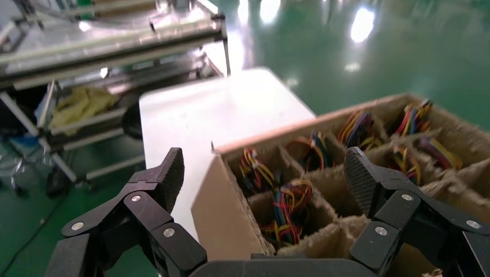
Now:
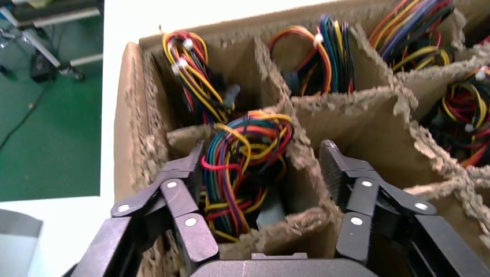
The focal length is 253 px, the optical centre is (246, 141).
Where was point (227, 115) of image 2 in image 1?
[277, 185]
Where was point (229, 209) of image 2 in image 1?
[289, 233]
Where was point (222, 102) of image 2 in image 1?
[274, 179]
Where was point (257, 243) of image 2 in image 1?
[308, 245]
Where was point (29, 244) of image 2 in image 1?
out of view
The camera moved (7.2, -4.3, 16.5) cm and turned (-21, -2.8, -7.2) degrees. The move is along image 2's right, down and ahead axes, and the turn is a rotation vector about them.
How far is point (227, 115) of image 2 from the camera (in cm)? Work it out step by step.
Match in image 1: (277, 185)
Lens distortion: small
Corrected for the turn = (277, 185) rotated by (21, 2.8, 7.2) degrees = (290, 96)
Parallax in x = 290 - 227 = 63 px
Pixels from centre = 290 - 246 = 44 px
Depth = (focal length · move right - pixels from centre · move ahead) / parallax = (253 · 7.2 - 44 · 16.5) / 63 = (1821.6 - 726) / 63 = 1095.6 / 63 = 17.4 cm
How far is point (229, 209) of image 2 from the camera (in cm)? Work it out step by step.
Match in image 1: (289, 233)
Lens distortion: small
Corrected for the turn = (289, 233) rotated by (21, 2.8, 7.2) degrees = (293, 142)
Parallax in y = 142 - 209 = -67 px
Pixels from centre = 142 - 141 = 1 px
Depth = (focal length · move down - pixels from centre · move ahead) / parallax = (253 · (-4.3) - 1 · 16.5) / (-67) = (-1087.9 - 16.5) / (-67) = -1104.4 / (-67) = 16.5 cm
